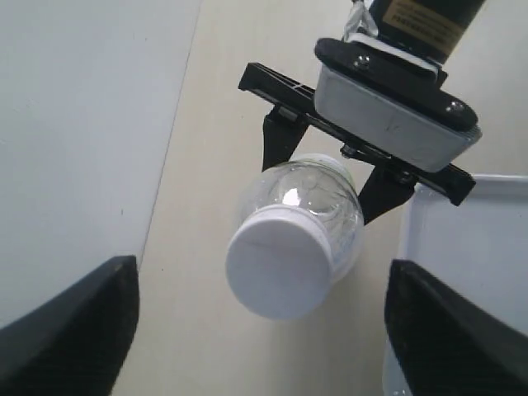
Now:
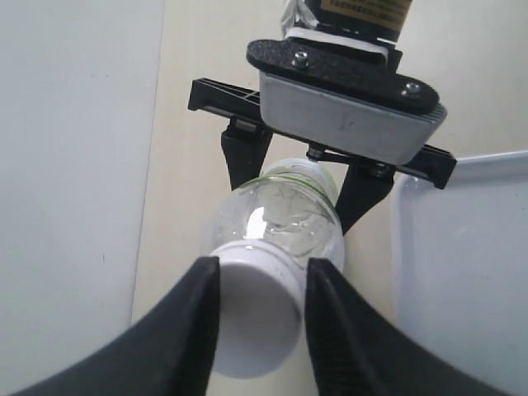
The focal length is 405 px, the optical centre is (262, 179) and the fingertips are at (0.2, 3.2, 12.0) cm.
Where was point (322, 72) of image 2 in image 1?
[379, 77]
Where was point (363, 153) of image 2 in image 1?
[400, 155]
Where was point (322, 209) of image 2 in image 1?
[352, 198]
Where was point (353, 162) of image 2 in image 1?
[379, 167]
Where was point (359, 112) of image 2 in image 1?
[406, 118]
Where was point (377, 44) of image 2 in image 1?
[428, 62]
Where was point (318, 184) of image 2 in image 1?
[345, 178]
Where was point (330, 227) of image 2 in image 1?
[356, 214]
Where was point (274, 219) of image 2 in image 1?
[307, 199]
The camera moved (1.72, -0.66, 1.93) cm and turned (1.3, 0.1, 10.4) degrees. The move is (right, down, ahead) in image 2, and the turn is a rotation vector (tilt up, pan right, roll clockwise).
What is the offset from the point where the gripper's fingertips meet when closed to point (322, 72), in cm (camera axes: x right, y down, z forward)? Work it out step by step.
Match in image 1: (379, 77)
Lens distortion: small
Corrected for the turn = (379, 77) rotated by (-1.3, -0.1, -10.4) degrees = (358, 68)
Shift in x = 358 - 322 = 36 px
Pixels from centre = 358 - 262 = 96 px
Depth = (focal length × move right - pixels from centre × move ahead) / shift = (405 × 1.72 - 96 × 1.93) / 36 = (696.6 - 185.28) / 36 = 511.32 / 36 = 14.2 cm
Right of the camera = (x - centre x) × depth / focal length = (322 - 262) × 14.2 / 405 = 2.1 cm
Down from the camera = (y - centre y) × depth / focal length = (72 - 179) × 14.2 / 405 = -3.8 cm
Offset = (right, down, depth) - fingertips = (2.1, -3.8, 14.2) - (0.2, 3.2, 12.0) = (1.9, -7.0, 2.2) cm
Is that point where the fingertips would close? no
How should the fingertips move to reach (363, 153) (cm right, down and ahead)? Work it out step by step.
Match in image 1: (400, 155)
Lens distortion: small
Corrected for the turn = (400, 155) rotated by (-1.3, -0.1, -10.4) degrees = (393, 140)
Shift in x = 393 - 363 = 30 px
Pixels from centre = 393 - 262 = 131 px
Depth = (focal length × move right - pixels from centre × move ahead) / shift = (405 × 1.72 - 131 × 1.93) / 30 = (696.6 - 252.83) / 30 = 443.77 / 30 = 14.8 cm
Right of the camera = (x - centre x) × depth / focal length = (363 - 262) × 14.8 / 405 = 3.7 cm
Down from the camera = (y - centre y) × depth / focal length = (153 - 179) × 14.8 / 405 = -1.0 cm
Offset = (right, down, depth) - fingertips = (3.7, -1.0, 14.8) - (0.2, 3.2, 12.0) = (3.5, -4.2, 2.8) cm
Is that point where the fingertips would close? no
